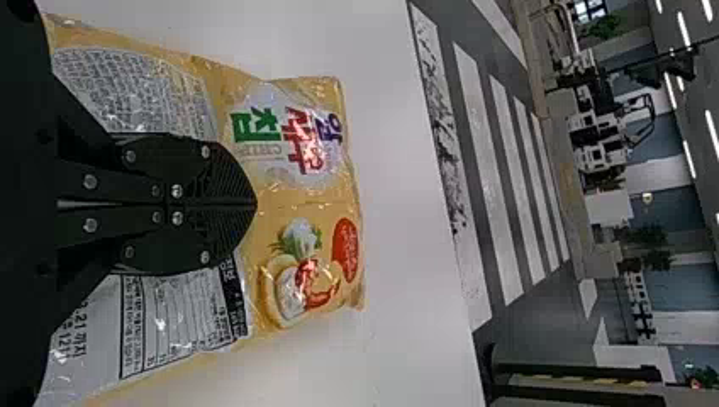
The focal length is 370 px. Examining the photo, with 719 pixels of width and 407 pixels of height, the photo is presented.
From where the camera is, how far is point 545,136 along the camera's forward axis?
19.513 ft

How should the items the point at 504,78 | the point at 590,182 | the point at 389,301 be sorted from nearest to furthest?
1. the point at 389,301
2. the point at 504,78
3. the point at 590,182

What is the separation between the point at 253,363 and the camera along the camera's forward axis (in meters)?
0.24

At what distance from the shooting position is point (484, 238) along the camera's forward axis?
2.79m

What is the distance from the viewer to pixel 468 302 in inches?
92.22

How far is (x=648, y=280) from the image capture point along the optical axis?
1143.9 centimetres

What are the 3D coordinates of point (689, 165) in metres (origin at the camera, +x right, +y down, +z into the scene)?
(9.741, -1.101, 10.978)

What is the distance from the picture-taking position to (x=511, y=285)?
3066mm

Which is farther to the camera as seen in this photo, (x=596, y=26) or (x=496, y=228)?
(x=596, y=26)

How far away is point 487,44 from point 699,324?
11926mm

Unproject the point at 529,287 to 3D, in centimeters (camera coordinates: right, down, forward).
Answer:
(158.0, 82.2, 352.2)

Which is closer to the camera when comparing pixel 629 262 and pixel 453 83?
pixel 453 83

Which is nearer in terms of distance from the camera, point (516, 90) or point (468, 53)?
point (468, 53)

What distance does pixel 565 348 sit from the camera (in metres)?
4.21

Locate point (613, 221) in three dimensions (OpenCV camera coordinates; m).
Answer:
(5.076, 0.398, 7.491)

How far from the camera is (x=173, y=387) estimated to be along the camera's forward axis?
19.9 centimetres

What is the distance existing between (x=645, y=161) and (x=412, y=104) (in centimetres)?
1423.5

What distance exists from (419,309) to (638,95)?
1259.5cm

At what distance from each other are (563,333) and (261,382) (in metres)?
4.86

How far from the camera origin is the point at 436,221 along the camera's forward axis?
493mm

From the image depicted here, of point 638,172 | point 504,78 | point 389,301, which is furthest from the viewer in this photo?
point 638,172

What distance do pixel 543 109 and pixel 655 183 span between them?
27.513ft

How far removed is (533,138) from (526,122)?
0.28 metres
